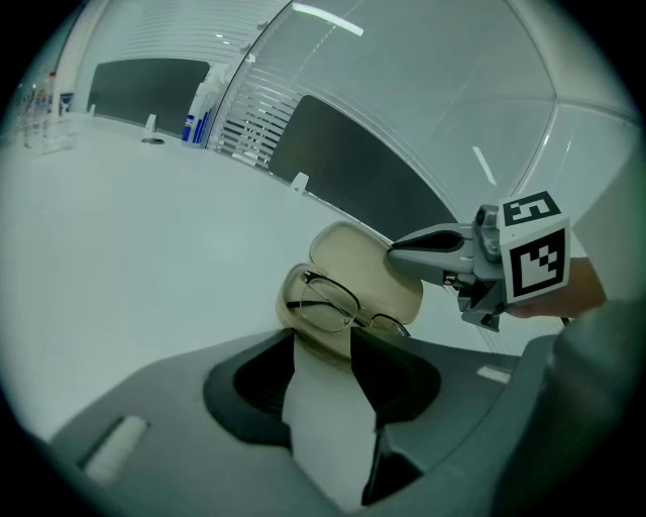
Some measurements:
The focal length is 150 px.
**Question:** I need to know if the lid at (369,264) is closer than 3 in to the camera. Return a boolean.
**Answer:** False

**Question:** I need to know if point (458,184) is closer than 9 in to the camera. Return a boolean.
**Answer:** False

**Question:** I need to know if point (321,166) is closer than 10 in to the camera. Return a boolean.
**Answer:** False

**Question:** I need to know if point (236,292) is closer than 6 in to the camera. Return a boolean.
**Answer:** True

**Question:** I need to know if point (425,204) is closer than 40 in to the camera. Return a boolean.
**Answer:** True

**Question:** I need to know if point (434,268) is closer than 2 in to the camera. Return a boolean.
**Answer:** False

